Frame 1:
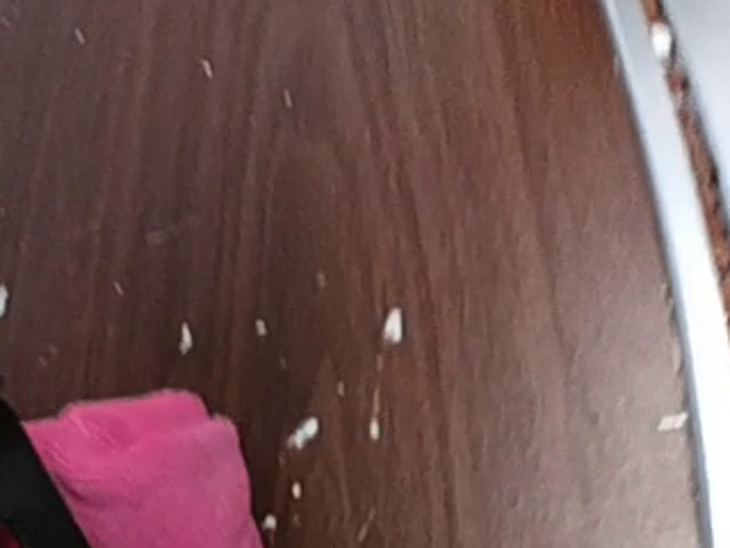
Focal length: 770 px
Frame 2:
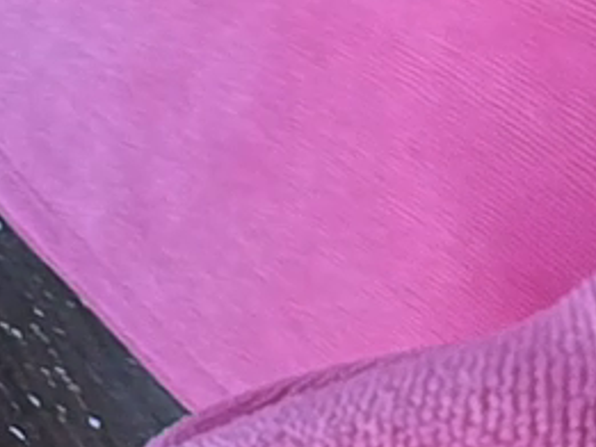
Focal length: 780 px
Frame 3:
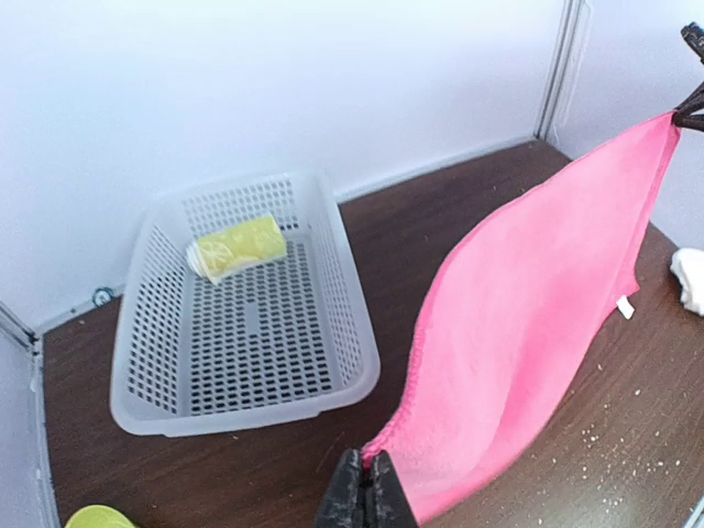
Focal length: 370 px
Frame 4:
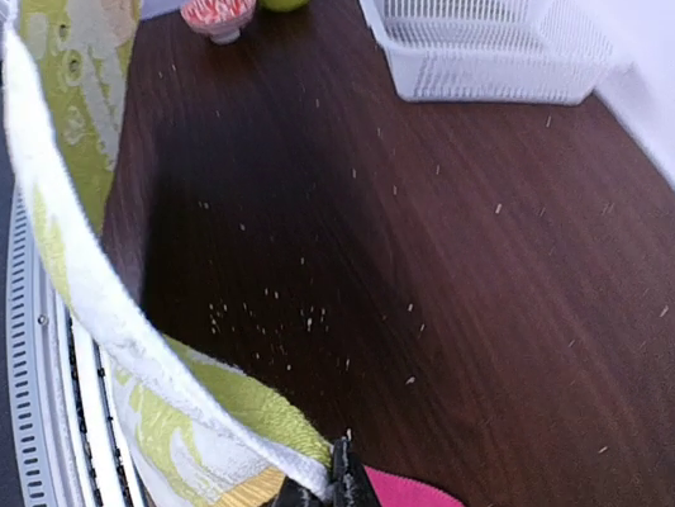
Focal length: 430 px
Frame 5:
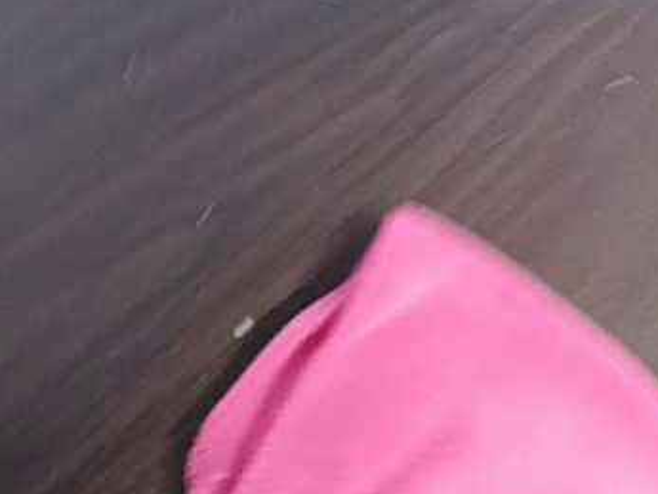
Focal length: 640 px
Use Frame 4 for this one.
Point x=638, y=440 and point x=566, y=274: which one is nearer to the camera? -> Point x=638, y=440 is nearer.
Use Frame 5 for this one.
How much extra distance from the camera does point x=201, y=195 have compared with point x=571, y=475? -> About 5.3 cm.
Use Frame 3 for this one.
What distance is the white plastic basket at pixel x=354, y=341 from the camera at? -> Its depth is about 35.3 cm.
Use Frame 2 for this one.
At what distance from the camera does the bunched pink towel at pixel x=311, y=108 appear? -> 15.2 cm.
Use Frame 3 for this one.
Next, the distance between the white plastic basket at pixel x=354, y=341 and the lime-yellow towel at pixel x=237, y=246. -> Roughly 22.5 cm in a straight line.
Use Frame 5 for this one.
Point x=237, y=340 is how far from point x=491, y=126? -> The distance is about 16.5 cm.
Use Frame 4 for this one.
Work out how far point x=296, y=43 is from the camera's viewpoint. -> That's 58.4 cm.
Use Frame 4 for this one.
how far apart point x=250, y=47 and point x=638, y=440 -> It's about 69.6 cm.
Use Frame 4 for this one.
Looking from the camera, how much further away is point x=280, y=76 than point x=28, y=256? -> About 14.1 cm further away.
